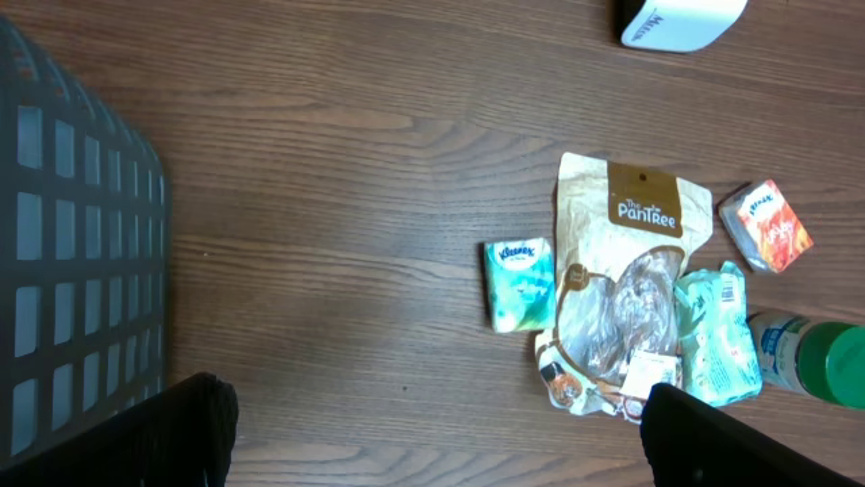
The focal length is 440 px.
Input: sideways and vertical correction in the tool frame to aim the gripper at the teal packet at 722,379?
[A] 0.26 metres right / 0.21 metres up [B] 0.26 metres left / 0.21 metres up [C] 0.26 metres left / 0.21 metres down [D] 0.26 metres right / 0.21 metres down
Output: D
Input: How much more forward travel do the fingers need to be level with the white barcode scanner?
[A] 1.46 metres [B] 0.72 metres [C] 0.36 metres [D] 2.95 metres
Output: C
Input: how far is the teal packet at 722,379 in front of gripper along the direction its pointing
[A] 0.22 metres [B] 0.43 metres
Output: A
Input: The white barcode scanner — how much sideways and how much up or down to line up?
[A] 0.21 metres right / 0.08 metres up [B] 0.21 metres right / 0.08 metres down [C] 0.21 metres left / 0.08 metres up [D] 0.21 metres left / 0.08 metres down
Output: A
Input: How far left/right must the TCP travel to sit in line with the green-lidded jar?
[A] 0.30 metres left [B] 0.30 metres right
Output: B
